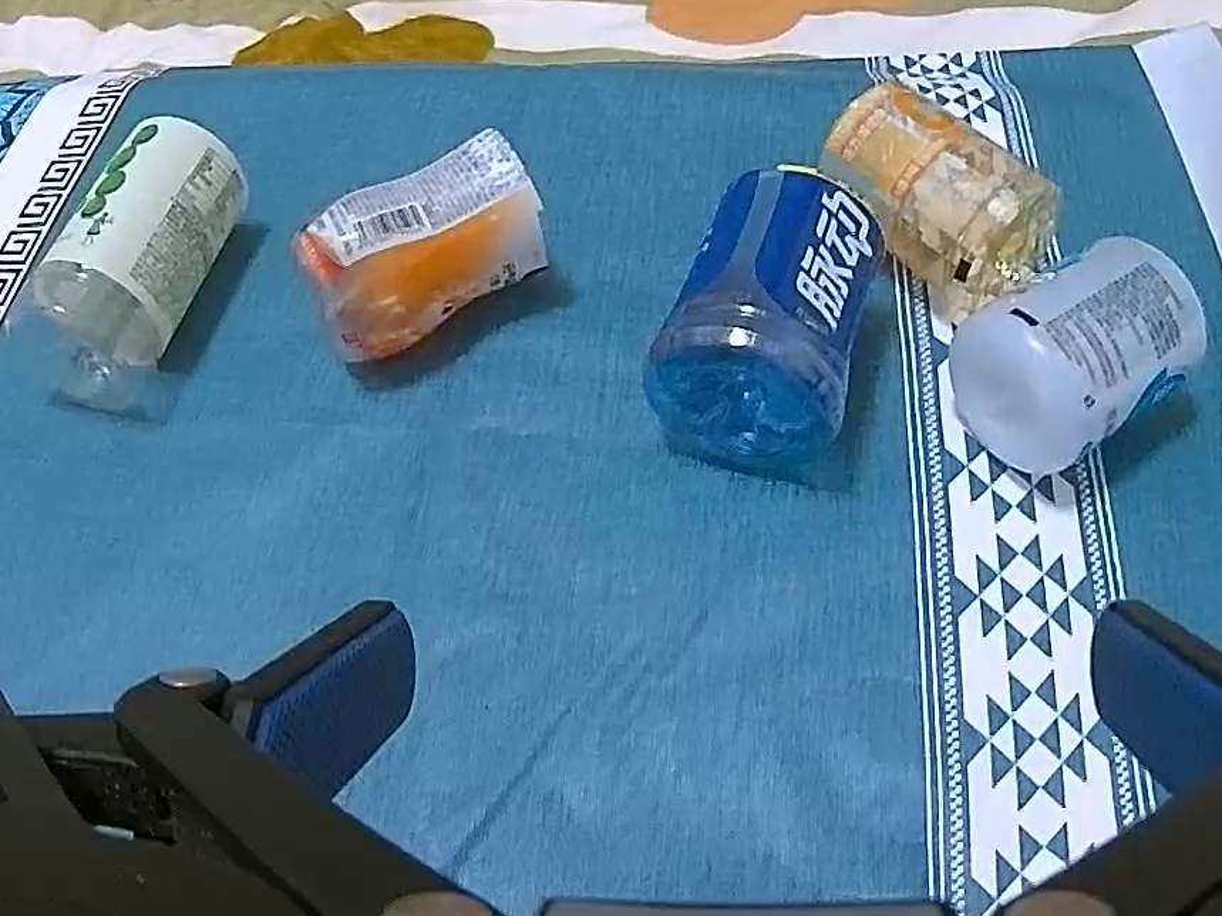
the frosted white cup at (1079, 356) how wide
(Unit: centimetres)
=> Close to 5.7 centimetres.
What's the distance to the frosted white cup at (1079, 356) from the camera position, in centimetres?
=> Depth: 32.4 centimetres.
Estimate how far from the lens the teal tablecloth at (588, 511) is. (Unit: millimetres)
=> The camera is 353 millimetres from the teal tablecloth at (588, 511).
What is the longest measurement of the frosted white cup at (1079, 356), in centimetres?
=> 9.5 centimetres end to end.
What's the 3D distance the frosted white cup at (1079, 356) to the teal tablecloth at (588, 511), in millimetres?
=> Best guess: 169 millimetres.
